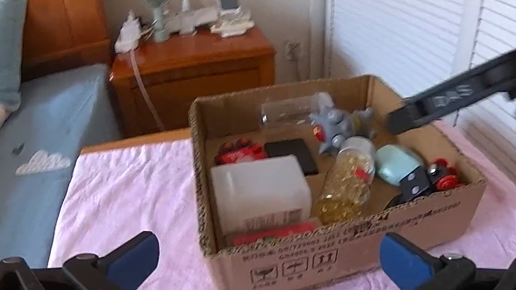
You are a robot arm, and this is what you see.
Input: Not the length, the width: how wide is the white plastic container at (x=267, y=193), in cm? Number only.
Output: 8.3
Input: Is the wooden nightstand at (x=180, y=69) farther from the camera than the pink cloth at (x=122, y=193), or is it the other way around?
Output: wooden nightstand
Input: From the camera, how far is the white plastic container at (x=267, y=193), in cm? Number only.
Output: 29.8
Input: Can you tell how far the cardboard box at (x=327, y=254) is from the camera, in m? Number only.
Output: 0.252
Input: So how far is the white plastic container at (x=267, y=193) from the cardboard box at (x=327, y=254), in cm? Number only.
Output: 7.9
